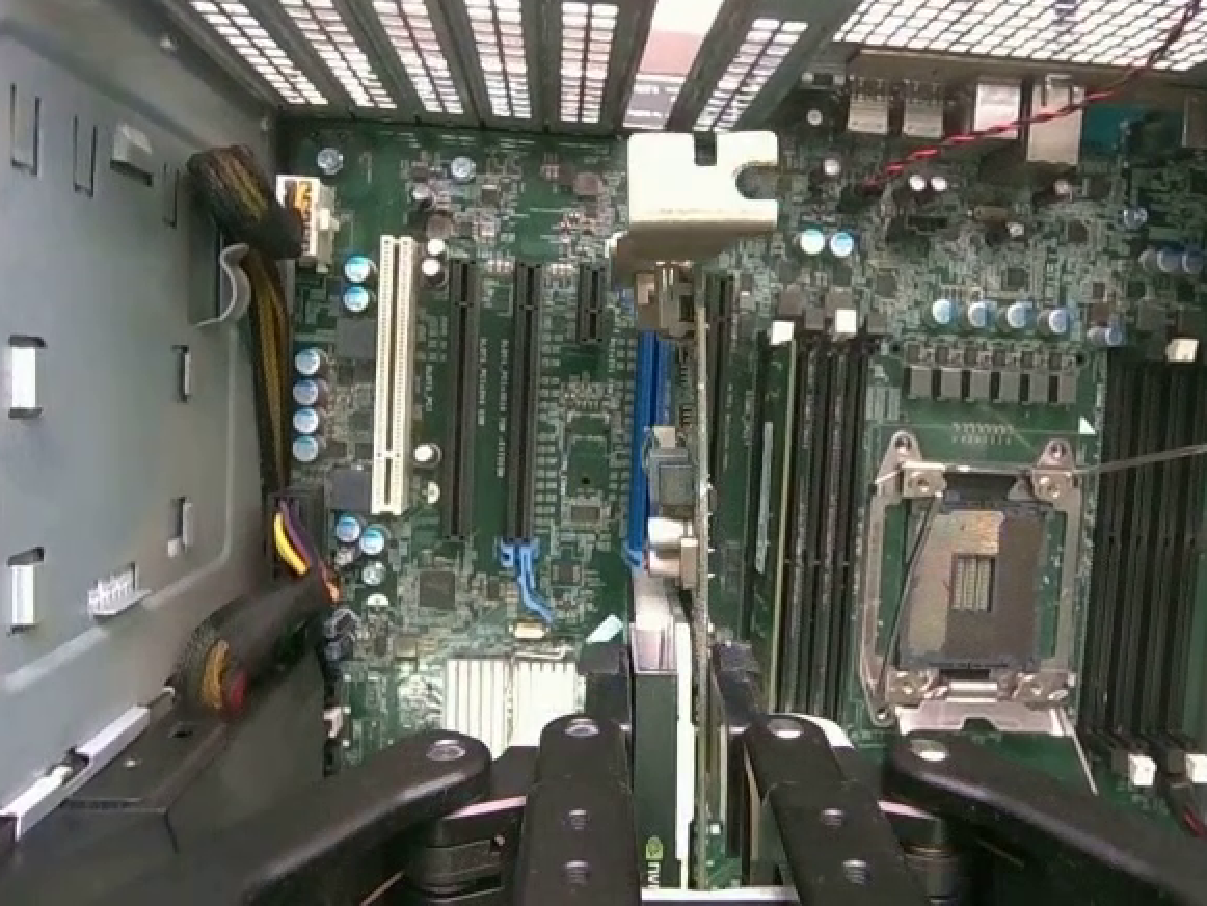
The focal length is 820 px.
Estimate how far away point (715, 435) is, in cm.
27.2
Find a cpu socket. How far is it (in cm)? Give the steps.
Location: (973, 584)
Endpoints: (862, 579), (1078, 589)
Size in pixels = √((1078 - 862)² + (589 - 579)²) = 216 px
Actual size ≈ 7.8 cm
Distance = focal length · actual size / size in pixels = 820 · 7.8 / 216 = 29.6 cm
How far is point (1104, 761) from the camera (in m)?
0.28
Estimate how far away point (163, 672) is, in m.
0.20
